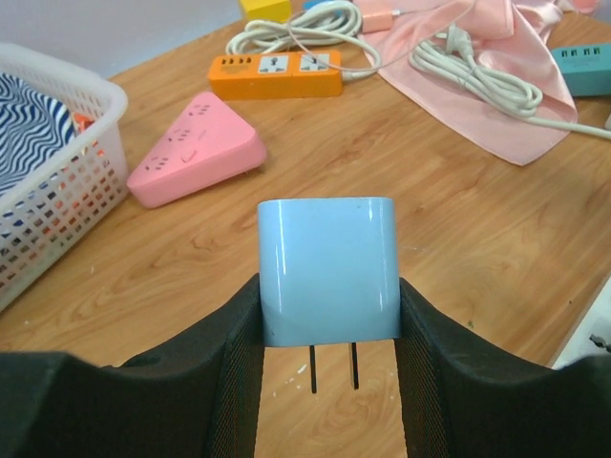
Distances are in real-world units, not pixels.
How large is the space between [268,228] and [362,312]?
1.39 inches

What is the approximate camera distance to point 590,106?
0.43 metres

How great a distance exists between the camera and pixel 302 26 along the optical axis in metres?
0.54

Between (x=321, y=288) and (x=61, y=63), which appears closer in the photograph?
(x=321, y=288)

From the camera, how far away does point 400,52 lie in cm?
52.0

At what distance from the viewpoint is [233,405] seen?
88 millimetres

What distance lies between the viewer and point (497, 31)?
0.46m

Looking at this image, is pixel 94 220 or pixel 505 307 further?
pixel 94 220

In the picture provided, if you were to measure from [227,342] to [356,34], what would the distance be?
1.859 feet

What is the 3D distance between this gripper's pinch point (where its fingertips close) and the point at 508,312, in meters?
0.22

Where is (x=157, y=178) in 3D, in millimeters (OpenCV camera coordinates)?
(-138, -47, 398)

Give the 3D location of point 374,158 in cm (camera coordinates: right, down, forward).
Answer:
(7.2, -7.2, 42.4)

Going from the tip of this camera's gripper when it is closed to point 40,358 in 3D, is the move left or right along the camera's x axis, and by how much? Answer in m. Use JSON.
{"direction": "left", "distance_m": 0.034}

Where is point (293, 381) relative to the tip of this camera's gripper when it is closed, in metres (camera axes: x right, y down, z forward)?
(-0.019, 0.091, 0.153)

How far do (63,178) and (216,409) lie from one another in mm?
329

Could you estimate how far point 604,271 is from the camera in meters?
0.32

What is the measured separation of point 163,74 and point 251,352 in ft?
1.81

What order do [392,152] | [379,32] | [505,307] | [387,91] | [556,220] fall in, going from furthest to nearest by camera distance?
[379,32] > [387,91] > [392,152] > [556,220] > [505,307]

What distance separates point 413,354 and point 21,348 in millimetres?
362

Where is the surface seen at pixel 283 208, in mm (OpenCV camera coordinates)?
(-6, -6, 117)

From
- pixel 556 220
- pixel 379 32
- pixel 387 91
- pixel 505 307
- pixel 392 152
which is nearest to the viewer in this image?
pixel 505 307

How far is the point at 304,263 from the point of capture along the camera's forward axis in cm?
11.6

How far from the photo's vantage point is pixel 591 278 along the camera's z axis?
0.31 m

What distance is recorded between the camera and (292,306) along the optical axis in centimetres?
11.4

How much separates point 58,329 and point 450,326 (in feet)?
1.18

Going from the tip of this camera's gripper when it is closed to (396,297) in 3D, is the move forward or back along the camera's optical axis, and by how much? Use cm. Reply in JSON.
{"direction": "back", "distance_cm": 3.1}
